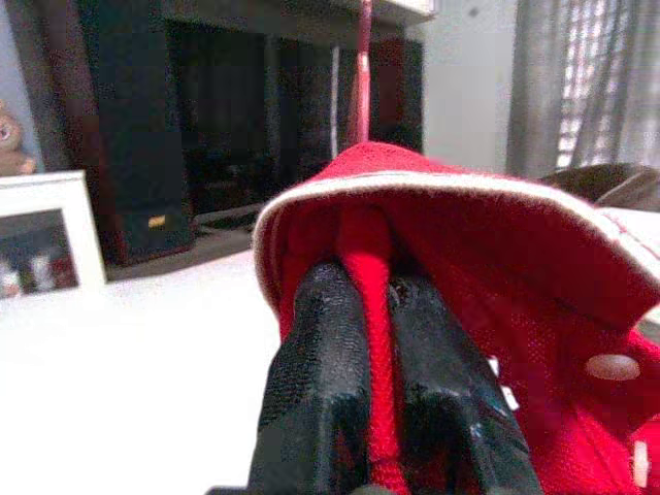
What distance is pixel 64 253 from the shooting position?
929 mm

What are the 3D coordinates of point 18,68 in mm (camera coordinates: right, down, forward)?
(-787, -443, 1045)

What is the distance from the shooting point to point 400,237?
0.277 feet

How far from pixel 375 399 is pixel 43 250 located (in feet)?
3.52

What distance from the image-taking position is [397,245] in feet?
0.28

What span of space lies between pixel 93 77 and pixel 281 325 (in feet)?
3.51

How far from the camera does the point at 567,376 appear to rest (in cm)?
8.9

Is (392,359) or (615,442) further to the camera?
(615,442)

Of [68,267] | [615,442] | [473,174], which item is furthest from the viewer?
[68,267]

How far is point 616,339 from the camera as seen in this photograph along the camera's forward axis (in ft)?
0.27

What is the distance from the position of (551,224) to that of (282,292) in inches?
2.07

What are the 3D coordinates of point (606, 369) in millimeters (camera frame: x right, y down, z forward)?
(56, 25, 85)

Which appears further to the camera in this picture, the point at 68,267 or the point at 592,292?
the point at 68,267

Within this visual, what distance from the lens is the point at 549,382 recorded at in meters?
0.09

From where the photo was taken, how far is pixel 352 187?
0.205 feet

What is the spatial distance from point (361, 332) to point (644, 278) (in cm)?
4.3

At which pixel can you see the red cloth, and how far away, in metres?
(433, 237), 0.085 metres

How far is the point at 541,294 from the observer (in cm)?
8.6
